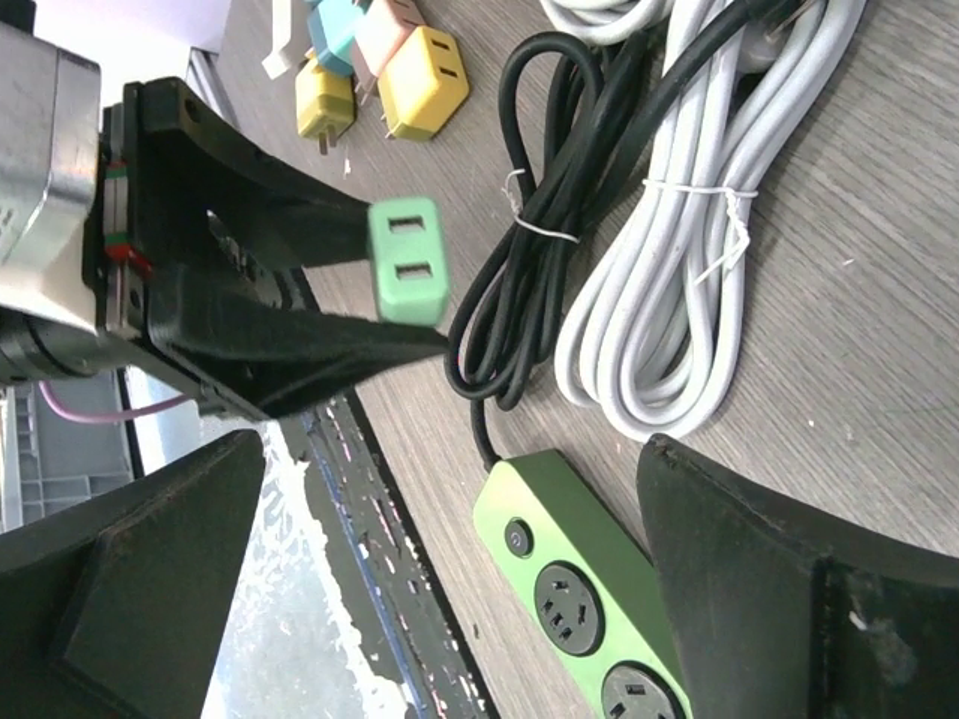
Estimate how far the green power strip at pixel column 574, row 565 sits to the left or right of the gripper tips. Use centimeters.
4.8 cm to the right
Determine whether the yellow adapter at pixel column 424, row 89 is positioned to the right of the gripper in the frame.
Nope
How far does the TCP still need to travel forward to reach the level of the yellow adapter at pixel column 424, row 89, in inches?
9.3 in
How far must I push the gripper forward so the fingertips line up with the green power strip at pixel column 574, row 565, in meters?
0.019 m
